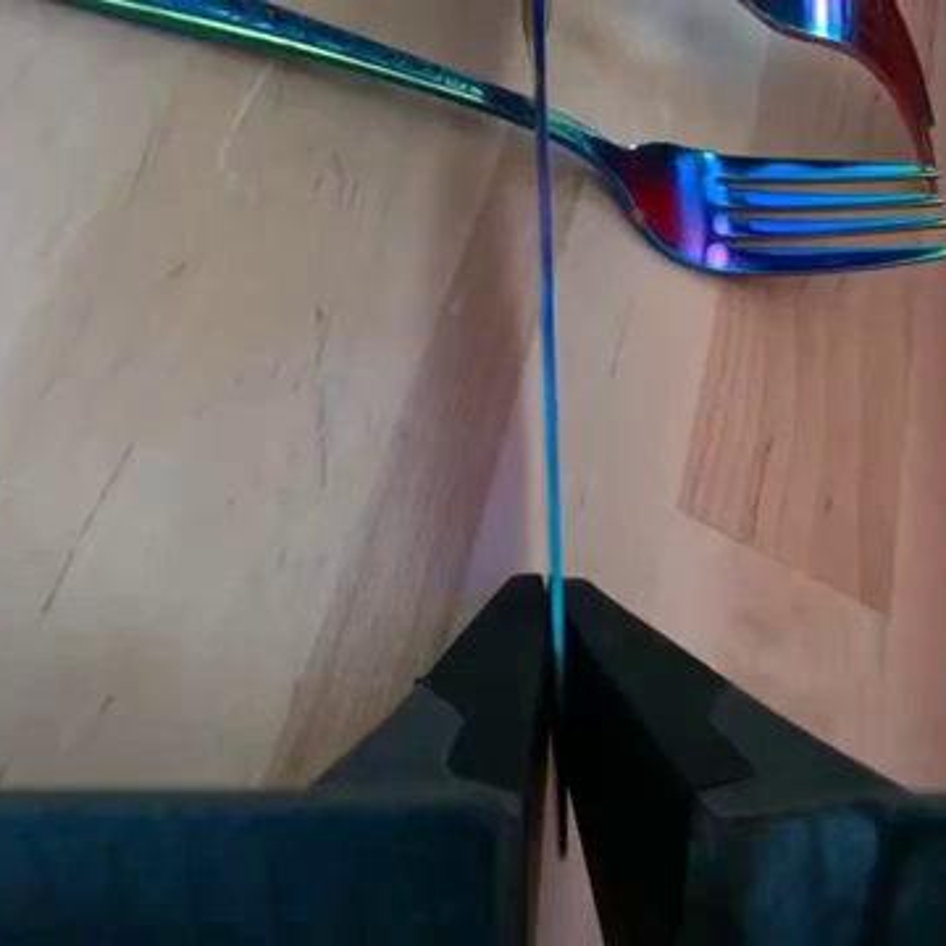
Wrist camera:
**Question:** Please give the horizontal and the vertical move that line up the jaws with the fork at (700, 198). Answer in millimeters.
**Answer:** 24 millimetres right; 48 millimetres up

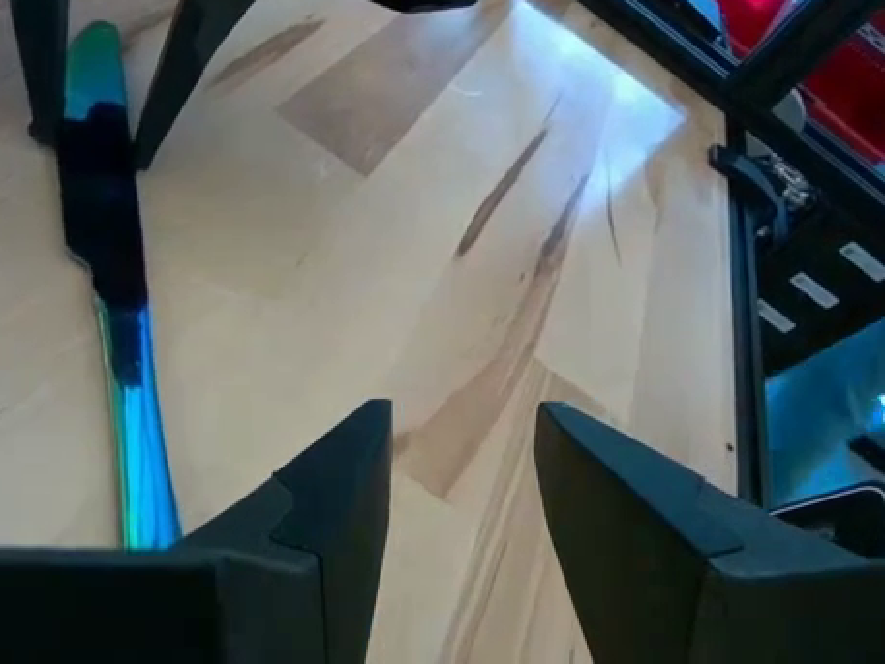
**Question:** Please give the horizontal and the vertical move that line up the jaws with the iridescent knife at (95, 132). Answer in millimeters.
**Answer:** 102 millimetres left; 44 millimetres up

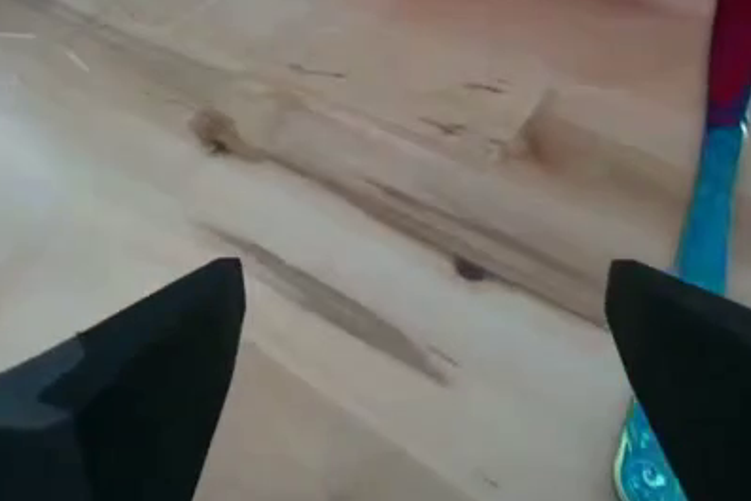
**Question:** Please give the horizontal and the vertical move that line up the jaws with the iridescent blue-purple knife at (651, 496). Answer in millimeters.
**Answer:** 49 millimetres right; 53 millimetres down

